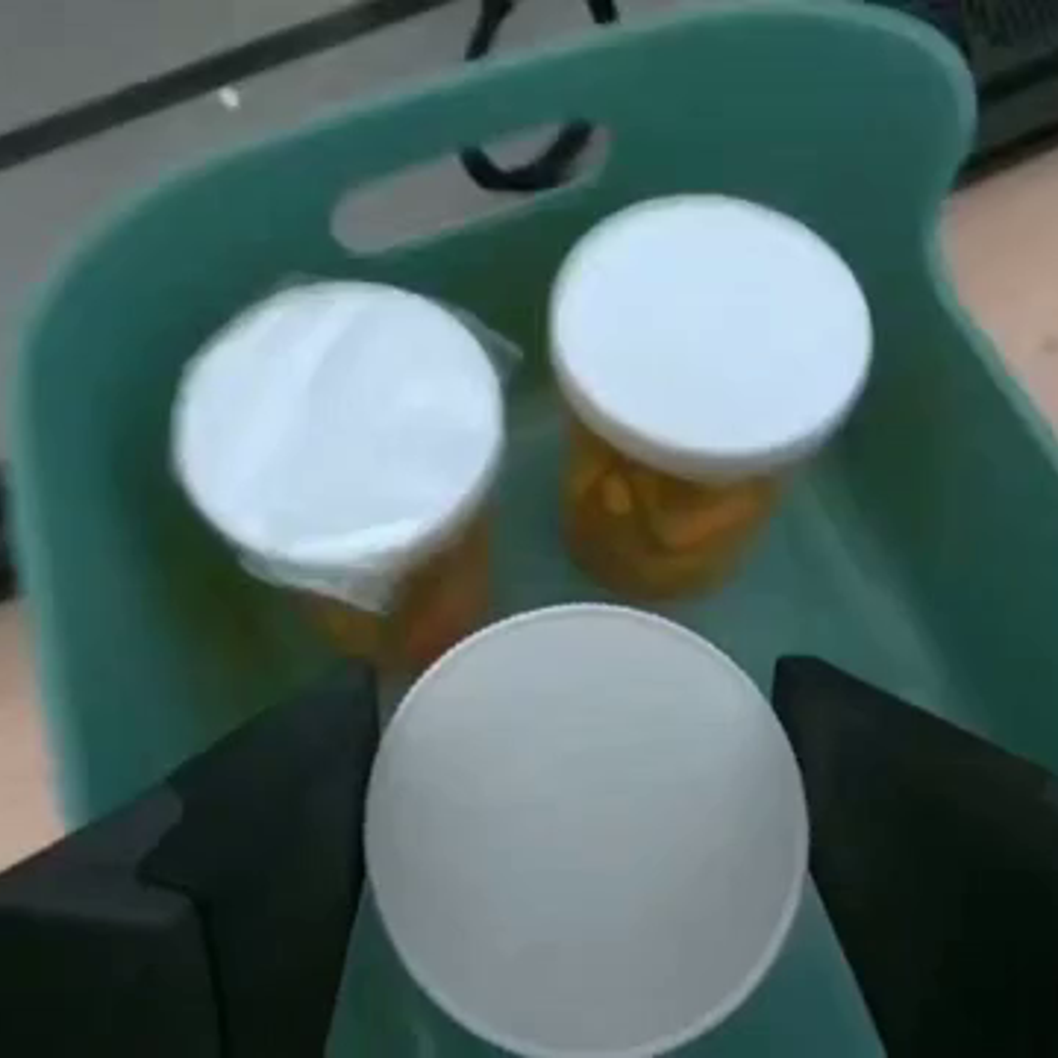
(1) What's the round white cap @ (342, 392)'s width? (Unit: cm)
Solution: 4.3 cm
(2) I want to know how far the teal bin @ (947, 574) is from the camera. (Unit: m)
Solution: 0.171 m
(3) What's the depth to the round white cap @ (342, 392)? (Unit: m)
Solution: 0.127 m
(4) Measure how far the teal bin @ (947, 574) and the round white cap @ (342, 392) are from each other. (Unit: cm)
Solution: 11.4 cm
